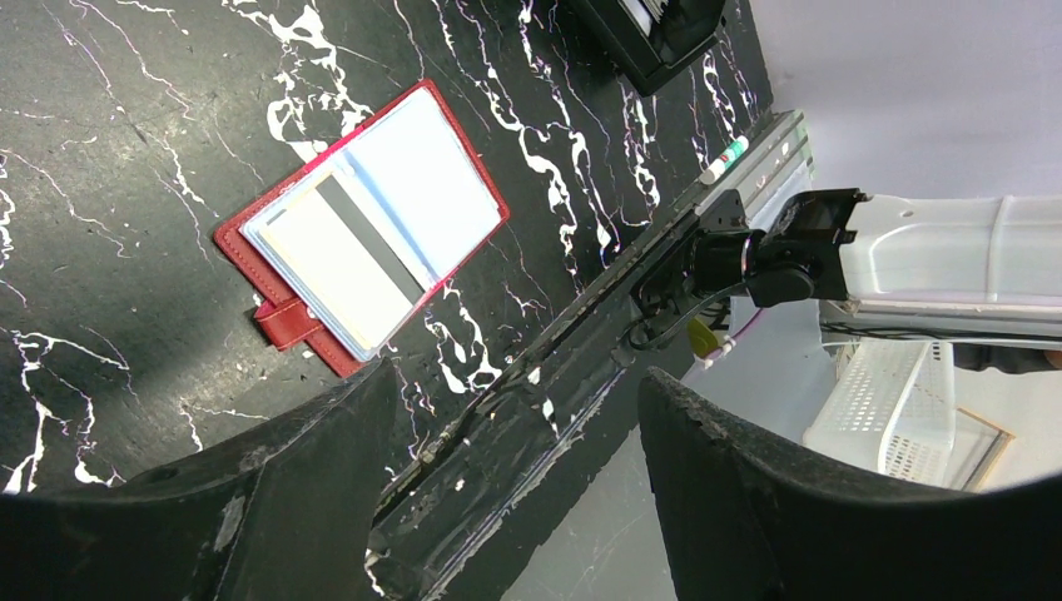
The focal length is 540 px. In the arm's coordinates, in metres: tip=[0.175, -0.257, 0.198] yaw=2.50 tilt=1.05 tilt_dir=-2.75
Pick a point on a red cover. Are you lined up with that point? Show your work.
Red cover: pixel (289, 326)
Spot straight below the gripper: (294, 331)
Offset right in the image ≈ -0.002 m
Offset up in the image ≈ 0.002 m
Image right, in the arm's axes = (cos(yaw), sin(yaw)) = (cos(2.50), sin(2.50)) = (-0.801, 0.598)
Image up, in the arm's axes = (-sin(yaw), cos(yaw)) = (-0.598, -0.801)
Move = offset right · image right + offset up · image up = -0.002 · (-0.801, 0.598) + 0.002 · (-0.598, -0.801) = (0.000, -0.003) m
New position = tip + move = (0.175, -0.257) + (0.000, -0.003) = (0.175, -0.260) m
Length of the move = √(0.000² + (-0.003)²) = 0.003 m
Lined up (within 0.02 m)? 0.003 < 0.02, so yes
